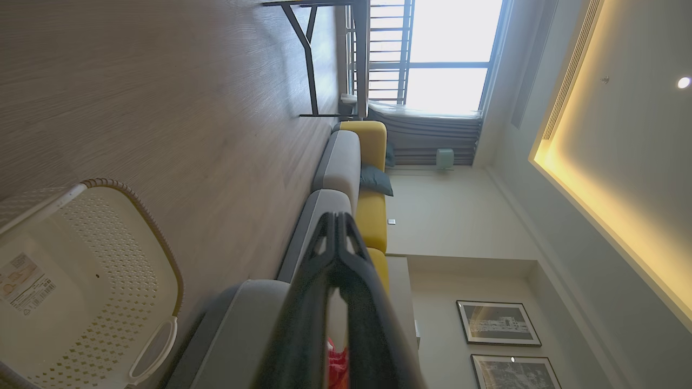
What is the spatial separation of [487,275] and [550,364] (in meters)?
0.839

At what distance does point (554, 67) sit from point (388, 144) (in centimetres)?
201.9

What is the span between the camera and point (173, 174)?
67.2 cm

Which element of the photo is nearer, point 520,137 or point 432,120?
point 520,137

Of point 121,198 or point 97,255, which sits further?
point 97,255

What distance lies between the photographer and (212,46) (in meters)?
0.822

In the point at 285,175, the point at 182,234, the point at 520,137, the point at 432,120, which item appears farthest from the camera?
the point at 432,120

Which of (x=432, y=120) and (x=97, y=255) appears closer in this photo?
(x=97, y=255)

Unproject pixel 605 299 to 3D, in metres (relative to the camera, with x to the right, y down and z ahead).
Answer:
(1.897, 0.826, 1.819)

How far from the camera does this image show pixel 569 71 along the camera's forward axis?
7.562 feet

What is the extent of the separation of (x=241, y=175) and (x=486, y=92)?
361.0 centimetres

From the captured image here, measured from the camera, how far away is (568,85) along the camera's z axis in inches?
93.01

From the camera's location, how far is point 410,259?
8.569 ft

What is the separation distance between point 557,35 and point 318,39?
2.454m

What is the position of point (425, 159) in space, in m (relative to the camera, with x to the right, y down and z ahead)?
(1.235, -0.392, 3.977)

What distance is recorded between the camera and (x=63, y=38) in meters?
0.415

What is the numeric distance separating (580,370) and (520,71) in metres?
3.104

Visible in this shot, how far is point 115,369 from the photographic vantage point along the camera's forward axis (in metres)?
0.387

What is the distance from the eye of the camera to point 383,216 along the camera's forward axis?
256.2 centimetres

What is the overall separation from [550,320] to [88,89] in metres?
3.113

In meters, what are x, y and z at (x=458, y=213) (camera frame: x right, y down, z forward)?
(1.332, 0.328, 3.063)

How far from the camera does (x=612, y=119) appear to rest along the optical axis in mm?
1909

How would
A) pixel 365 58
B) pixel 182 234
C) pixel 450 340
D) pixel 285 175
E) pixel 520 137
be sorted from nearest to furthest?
pixel 182 234 → pixel 365 58 → pixel 285 175 → pixel 450 340 → pixel 520 137
